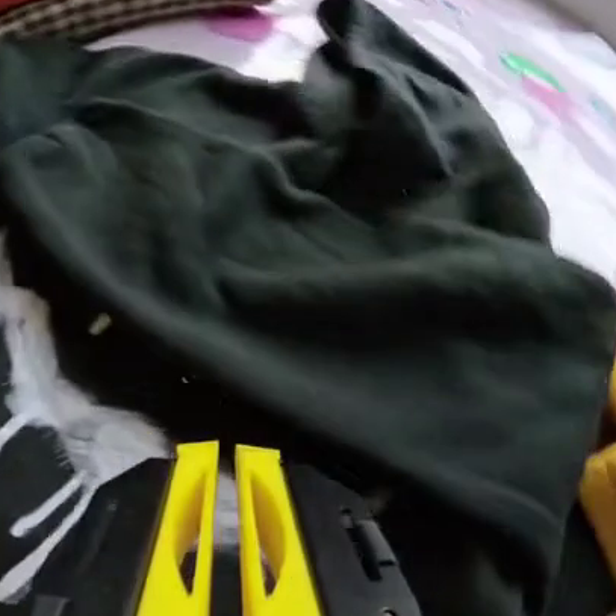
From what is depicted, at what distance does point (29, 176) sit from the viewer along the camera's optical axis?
11.65 inches

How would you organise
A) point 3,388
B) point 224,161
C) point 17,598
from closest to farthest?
point 17,598
point 3,388
point 224,161

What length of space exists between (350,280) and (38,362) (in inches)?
8.65

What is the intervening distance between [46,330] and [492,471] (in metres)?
0.318

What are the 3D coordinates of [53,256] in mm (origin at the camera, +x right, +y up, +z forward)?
(-180, 48, 277)

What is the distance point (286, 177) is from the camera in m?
0.354

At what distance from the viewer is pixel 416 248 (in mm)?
327

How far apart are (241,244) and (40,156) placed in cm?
18.7

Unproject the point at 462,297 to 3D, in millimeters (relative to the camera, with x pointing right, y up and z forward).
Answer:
(106, 11, 291)

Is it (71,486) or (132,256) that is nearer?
(71,486)

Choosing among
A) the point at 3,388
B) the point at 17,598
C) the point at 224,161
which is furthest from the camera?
the point at 224,161

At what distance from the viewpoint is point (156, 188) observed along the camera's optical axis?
1.037 feet

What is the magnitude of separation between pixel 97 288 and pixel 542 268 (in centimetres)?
32.5

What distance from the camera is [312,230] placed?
0.335 meters

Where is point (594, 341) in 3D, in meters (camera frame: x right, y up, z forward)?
(0.235, -0.010, 0.315)

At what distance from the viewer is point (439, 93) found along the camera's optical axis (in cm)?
44.8

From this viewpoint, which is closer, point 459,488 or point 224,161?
point 459,488

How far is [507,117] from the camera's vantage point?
589 mm

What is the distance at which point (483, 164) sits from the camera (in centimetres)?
38.2

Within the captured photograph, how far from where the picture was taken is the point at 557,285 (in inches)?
12.26

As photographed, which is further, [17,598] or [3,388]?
[3,388]

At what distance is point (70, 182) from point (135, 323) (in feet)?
0.467

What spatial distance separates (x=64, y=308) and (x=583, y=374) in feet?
1.297
